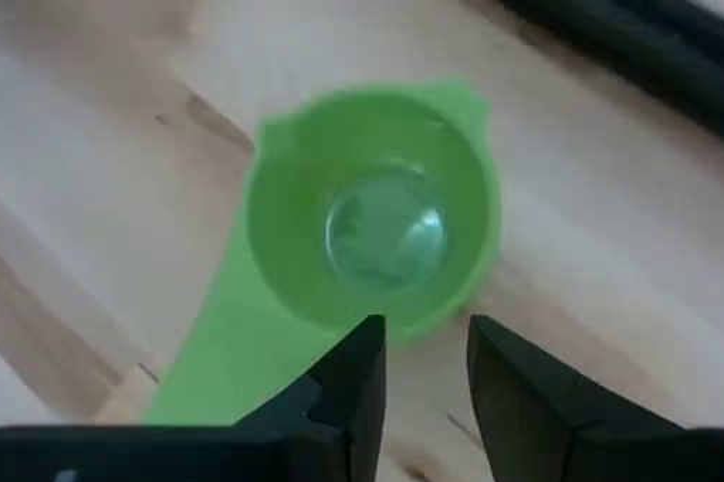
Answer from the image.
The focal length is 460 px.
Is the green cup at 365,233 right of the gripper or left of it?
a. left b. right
a
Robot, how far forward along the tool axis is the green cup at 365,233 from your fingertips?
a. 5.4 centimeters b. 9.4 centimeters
a
